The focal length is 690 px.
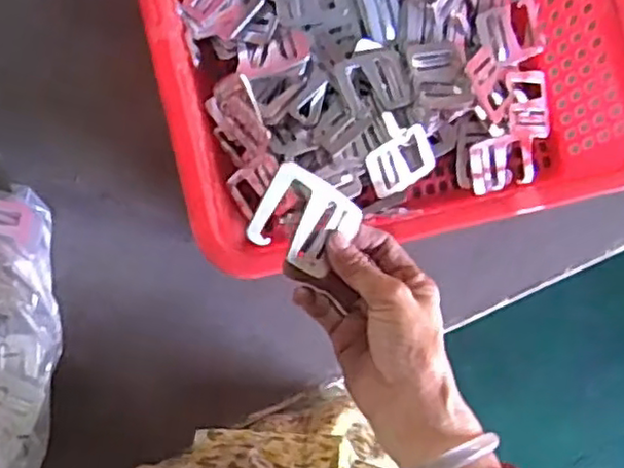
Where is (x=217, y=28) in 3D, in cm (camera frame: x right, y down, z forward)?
(-8.3, -18.2, 62.3)

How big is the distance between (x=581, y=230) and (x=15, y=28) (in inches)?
21.78

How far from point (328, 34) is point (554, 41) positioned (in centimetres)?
20.8

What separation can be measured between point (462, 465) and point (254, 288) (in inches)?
10.96

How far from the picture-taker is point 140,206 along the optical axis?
0.628 metres

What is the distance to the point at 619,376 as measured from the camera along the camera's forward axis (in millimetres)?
1638

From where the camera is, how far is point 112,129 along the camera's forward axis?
64.1cm

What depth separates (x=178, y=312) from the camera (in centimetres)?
61.7

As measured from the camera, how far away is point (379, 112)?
602 millimetres

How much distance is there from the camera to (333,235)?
0.419 metres

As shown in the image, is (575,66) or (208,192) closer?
(208,192)

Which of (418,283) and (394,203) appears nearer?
(418,283)

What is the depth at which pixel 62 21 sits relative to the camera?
644 mm

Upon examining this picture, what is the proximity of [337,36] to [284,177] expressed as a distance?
0.259 m

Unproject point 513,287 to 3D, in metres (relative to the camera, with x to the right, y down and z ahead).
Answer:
(0.189, 0.050, 0.644)

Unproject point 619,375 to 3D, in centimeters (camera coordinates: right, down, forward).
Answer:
(73.7, 34.0, 163.5)

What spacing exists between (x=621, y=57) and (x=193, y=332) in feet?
1.400

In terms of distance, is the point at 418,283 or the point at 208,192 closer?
the point at 418,283

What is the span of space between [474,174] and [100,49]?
36.0 cm

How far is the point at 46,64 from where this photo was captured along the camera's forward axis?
0.641 m

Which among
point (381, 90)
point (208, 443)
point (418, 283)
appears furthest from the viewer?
point (381, 90)

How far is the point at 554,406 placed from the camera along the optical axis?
5.713ft

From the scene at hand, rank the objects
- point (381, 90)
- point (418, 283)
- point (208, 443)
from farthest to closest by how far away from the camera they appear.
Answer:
point (381, 90) > point (208, 443) > point (418, 283)
